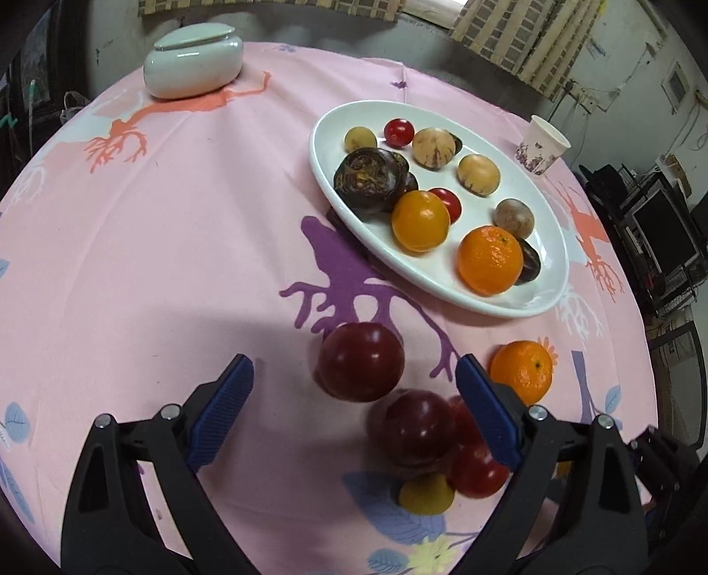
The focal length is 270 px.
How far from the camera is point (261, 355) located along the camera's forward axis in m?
0.129

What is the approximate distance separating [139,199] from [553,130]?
1.671ft

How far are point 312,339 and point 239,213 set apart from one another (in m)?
0.095

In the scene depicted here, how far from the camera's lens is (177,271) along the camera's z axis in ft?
0.439

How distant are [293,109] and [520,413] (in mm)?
309

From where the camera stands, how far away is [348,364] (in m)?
0.109

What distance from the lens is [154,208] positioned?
14.7 centimetres

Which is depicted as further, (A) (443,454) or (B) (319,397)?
(B) (319,397)

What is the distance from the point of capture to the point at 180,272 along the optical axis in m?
0.134

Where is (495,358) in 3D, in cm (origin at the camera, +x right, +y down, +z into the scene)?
(9.0, 4.9, 15.2)

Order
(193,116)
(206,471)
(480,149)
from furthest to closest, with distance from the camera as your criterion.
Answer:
(480,149), (193,116), (206,471)

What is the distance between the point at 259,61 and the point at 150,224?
32.4 cm

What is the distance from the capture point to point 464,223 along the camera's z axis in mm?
213

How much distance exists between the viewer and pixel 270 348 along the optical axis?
5.18 inches

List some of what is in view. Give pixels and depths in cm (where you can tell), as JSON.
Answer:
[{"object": "dark red plum", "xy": [361, 362], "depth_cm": 10.8}, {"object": "small yellow fruit", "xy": [427, 493], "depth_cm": 9.6}, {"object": "paper cup", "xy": [542, 144], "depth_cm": 27.3}, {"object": "white lidded ceramic jar", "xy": [195, 59]}, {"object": "white oval plate", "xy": [549, 247], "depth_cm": 21.6}, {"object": "loose orange", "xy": [522, 372], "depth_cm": 13.1}]

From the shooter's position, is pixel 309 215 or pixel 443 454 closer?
pixel 443 454

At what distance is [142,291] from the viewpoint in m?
0.121

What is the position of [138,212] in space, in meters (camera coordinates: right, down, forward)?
(-0.150, -0.048, 0.141)
